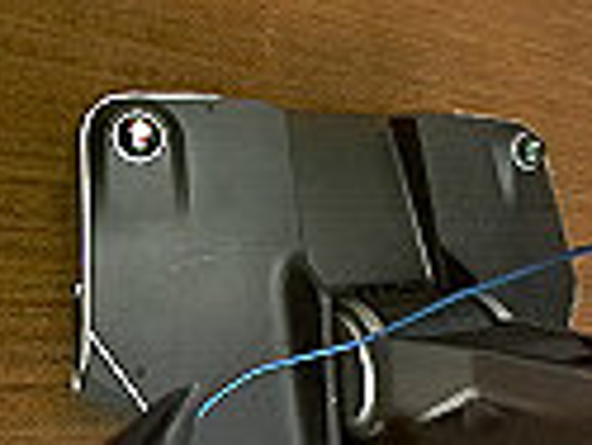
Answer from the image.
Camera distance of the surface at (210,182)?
Around 45.7 cm.
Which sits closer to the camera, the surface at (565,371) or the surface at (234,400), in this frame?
The surface at (565,371).
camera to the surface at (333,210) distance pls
Around 54.1 cm.
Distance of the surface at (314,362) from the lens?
Around 42.3 cm.
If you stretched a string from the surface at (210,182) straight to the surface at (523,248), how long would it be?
Around 43.7 cm.
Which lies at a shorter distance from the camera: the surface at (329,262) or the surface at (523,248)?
The surface at (329,262).
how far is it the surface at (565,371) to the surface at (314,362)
Around 21.4 cm.
